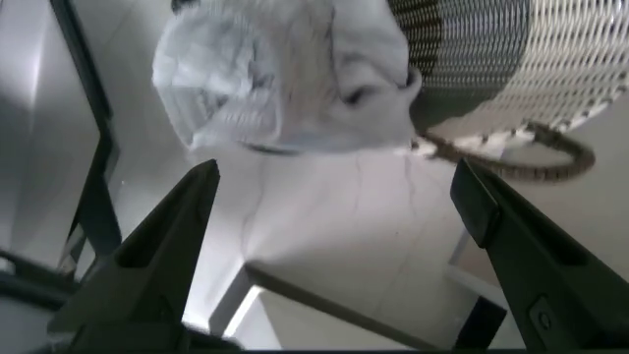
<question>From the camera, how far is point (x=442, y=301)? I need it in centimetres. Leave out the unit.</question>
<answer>101.5</answer>
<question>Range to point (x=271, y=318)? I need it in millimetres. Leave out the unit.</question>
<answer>543</answer>
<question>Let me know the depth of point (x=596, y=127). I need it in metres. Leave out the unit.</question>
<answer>0.826</answer>
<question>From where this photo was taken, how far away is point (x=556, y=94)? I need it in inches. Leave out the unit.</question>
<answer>15.4</answer>
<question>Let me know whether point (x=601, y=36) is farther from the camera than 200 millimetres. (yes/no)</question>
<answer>yes</answer>
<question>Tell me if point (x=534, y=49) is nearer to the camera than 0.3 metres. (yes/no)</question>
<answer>no</answer>
